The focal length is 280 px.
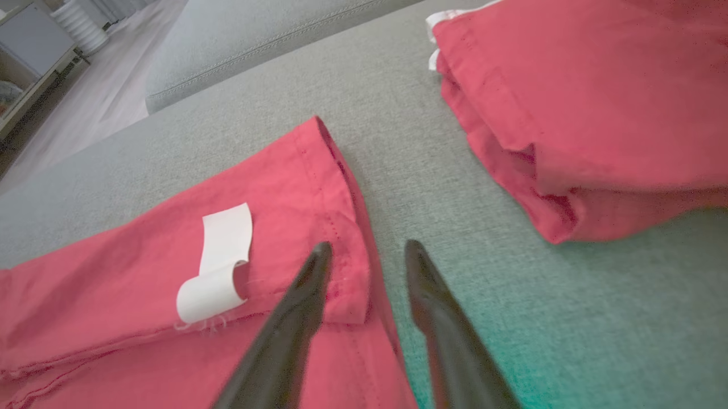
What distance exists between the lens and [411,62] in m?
0.21

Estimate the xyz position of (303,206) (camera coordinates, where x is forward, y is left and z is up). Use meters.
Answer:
(0.143, 0.031, -0.001)

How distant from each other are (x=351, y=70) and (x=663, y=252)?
21.3 centimetres

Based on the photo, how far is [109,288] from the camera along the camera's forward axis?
154mm

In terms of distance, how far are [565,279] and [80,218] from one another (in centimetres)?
32.3

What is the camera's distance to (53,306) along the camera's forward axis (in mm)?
152

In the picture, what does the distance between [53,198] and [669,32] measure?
454 mm

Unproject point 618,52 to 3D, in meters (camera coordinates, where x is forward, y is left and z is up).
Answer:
(0.110, -0.100, 0.060)

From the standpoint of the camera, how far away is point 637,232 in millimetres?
106

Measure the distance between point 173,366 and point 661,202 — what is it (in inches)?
8.22

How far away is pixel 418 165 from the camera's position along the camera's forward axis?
150mm

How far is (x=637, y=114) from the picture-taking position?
0.10 m

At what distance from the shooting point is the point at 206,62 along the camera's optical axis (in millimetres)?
444

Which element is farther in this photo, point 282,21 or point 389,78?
point 282,21

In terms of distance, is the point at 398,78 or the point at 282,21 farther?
the point at 282,21

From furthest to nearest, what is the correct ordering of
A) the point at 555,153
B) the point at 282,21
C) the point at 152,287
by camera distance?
the point at 282,21 → the point at 152,287 → the point at 555,153

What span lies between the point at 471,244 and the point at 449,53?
4.07 inches

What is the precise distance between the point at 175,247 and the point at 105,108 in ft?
6.53

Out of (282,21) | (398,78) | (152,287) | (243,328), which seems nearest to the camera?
(243,328)

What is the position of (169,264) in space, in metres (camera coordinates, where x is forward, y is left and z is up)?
(0.150, 0.107, -0.033)

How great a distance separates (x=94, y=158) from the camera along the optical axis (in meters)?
0.28

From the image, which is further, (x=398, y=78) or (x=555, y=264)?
(x=398, y=78)

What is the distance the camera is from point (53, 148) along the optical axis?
1.47 meters
